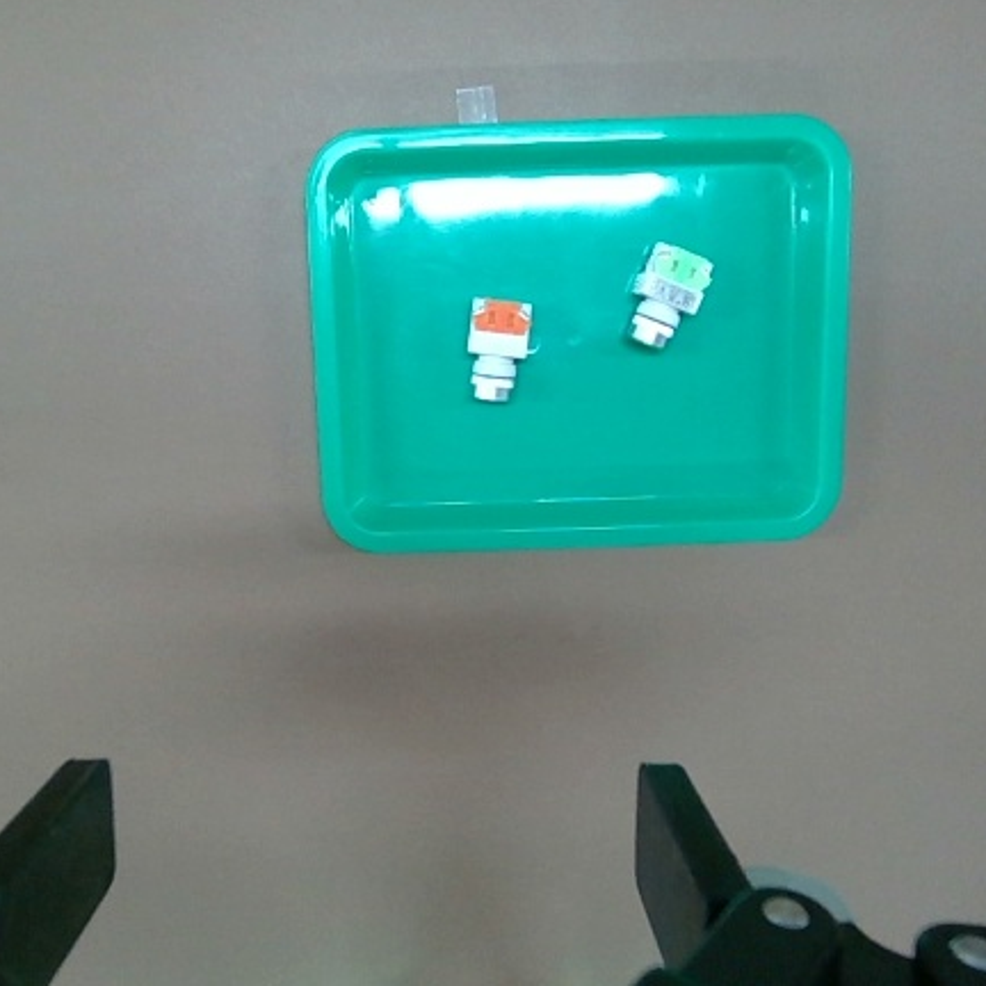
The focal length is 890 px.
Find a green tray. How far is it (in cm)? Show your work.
Location: (697, 439)
Edge pixels: (315, 342), (844, 325)
Size in pixels = √((844 − 315)² + (342 − 325)²) = 529 px
True size ≈ 33.2 cm
Depth = focal length × true size / size in pixels = 890 × 33.2 / 529 = 55.9 cm
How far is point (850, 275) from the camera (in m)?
0.55
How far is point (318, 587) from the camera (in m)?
0.61
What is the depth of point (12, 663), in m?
0.62
